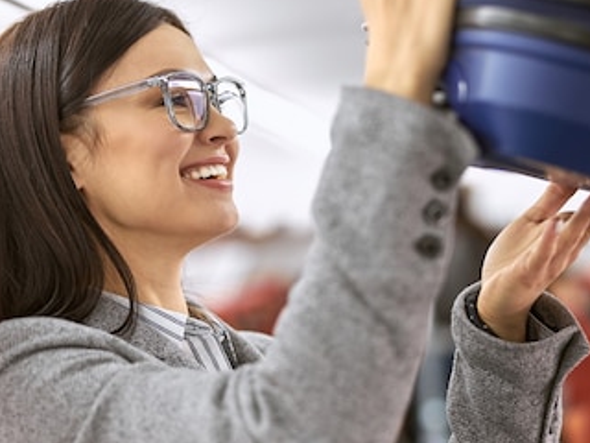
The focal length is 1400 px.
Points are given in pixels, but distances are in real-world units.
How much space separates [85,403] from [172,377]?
101 mm

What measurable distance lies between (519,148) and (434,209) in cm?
9

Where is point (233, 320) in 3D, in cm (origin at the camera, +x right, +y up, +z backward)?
(-46, -73, -1044)

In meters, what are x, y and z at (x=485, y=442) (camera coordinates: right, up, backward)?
(0.24, -0.27, -1.75)

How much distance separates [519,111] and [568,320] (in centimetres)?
58

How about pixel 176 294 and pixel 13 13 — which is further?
pixel 13 13

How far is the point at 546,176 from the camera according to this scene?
1442 millimetres

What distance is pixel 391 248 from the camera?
3.93 ft

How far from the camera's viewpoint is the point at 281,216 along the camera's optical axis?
9586mm

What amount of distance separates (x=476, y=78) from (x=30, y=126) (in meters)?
0.64

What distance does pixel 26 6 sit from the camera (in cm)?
316

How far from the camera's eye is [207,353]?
174 cm

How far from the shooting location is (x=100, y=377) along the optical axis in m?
1.42

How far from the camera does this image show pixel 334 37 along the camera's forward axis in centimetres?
497

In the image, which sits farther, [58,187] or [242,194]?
[242,194]

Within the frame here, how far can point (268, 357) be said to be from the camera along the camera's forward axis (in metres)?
1.25

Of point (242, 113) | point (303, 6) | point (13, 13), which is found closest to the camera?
point (242, 113)

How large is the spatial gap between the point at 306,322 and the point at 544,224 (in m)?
0.51

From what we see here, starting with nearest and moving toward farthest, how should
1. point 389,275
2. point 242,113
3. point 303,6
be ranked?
point 389,275 → point 242,113 → point 303,6

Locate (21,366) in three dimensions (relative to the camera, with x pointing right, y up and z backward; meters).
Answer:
(-0.29, -0.15, -1.47)

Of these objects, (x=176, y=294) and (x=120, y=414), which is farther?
(x=176, y=294)

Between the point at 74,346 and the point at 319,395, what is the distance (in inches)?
15.8

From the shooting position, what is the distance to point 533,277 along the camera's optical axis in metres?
1.64
